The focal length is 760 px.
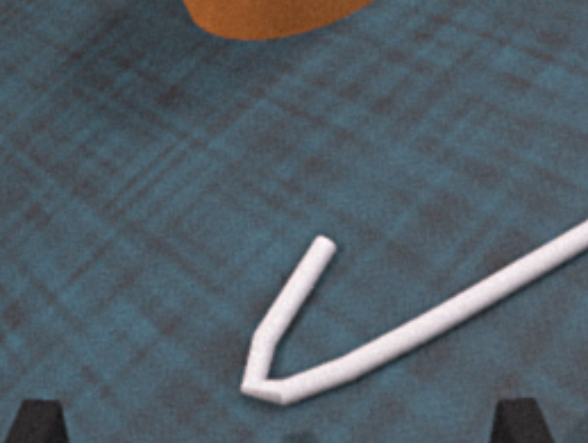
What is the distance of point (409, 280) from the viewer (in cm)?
15.3

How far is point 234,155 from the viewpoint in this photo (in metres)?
0.19

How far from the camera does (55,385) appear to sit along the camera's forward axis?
0.535ft

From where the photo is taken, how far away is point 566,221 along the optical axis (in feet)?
0.49

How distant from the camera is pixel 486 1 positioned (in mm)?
201

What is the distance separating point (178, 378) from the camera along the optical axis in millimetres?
155

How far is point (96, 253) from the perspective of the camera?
0.607 ft

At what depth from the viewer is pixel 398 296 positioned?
0.498 ft

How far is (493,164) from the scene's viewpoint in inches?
6.50
